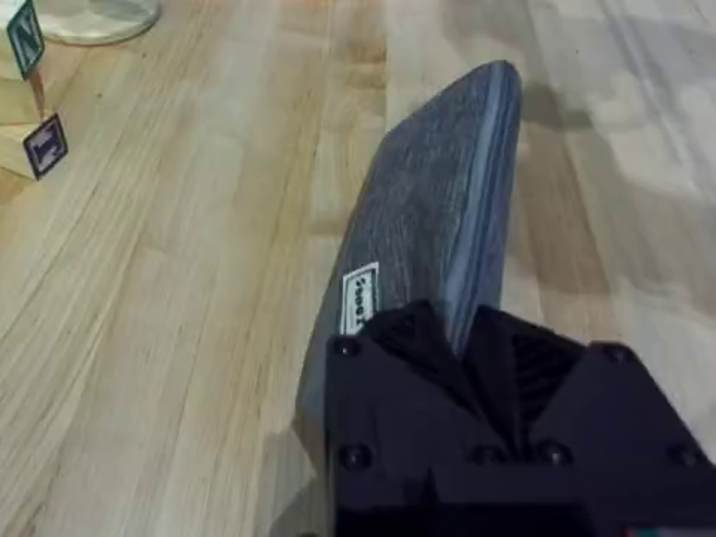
Q: How far does the point at x=660, y=88 lie from the point of view of this shot?
A: 19.1 inches
Q: By how much does the camera's distance to the point at x=576, y=136 exceed its distance to the point at x=18, y=367?
A: 7.4 inches
Q: Let me know the depth of the point at x=160, y=305.
A: 10.5 inches
Q: how far away is the point at x=349, y=127 from the camera in this shot
A: 14.9 inches
